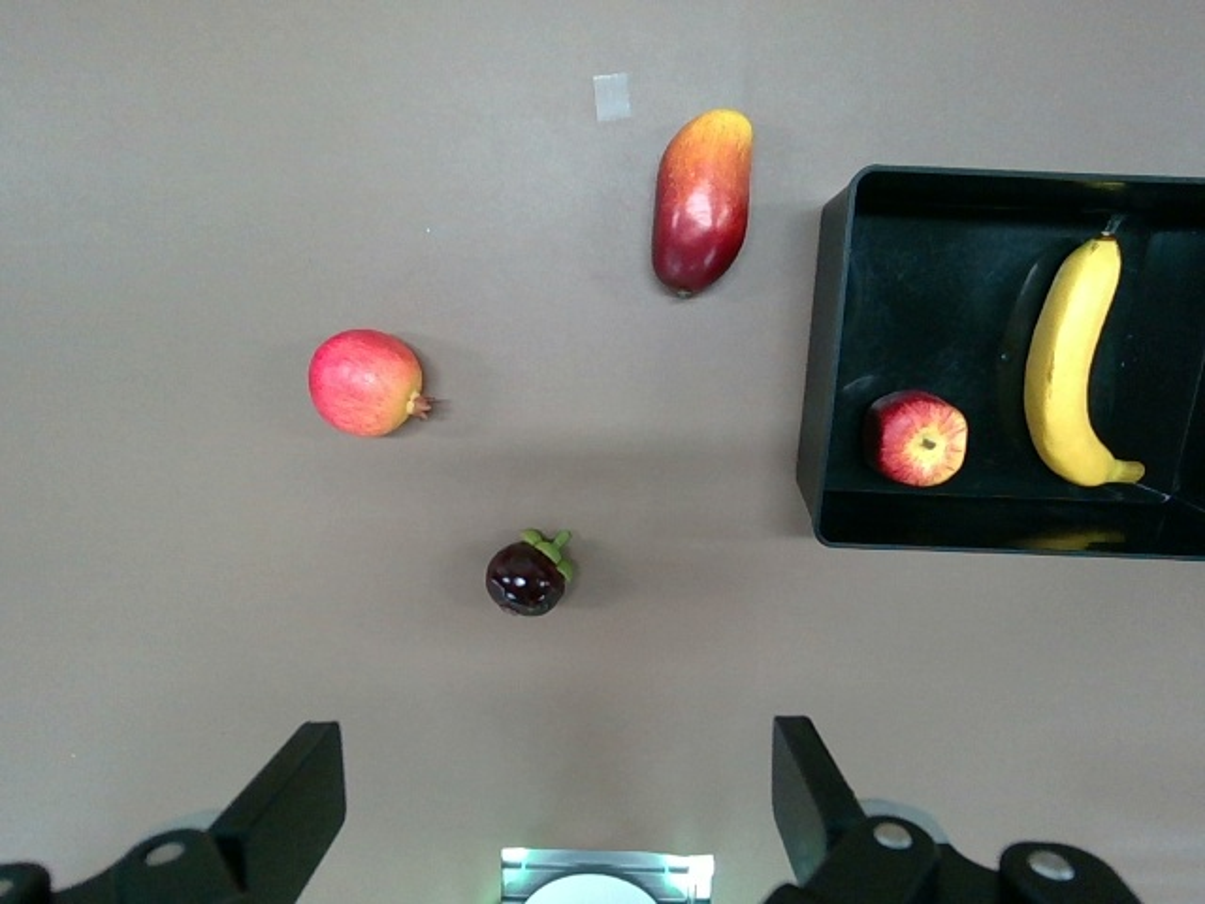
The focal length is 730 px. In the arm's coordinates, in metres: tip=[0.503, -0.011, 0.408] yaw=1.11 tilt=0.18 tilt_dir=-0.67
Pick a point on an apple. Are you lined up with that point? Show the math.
Apple: pixel (914, 434)
Going straight down, the gripper lands at: (613, 401)
Error right in the picture: about 0.212 m
Error up in the picture: about -0.015 m
Picture right, in the arm's axes = (cos(yaw), sin(yaw)) = (cos(1.11), sin(1.11)) = (0.445, 0.896)
Picture up, in the arm's axes = (-sin(yaw), cos(yaw)) = (-0.896, 0.445)
Move = error right * picture right + error up * picture up = 0.212 * (0.445, 0.896) + (-0.015) * (-0.896, 0.445) = (0.108, 0.183) m
New position = tip + move = (0.503, -0.011) + (0.108, 0.183) = (0.611, 0.172) m
Distance to move = sqrt(0.108^2 + 0.183^2) = 0.212 m
Lined up (within 0.02 m)? 0.212 >= 0.02, so no
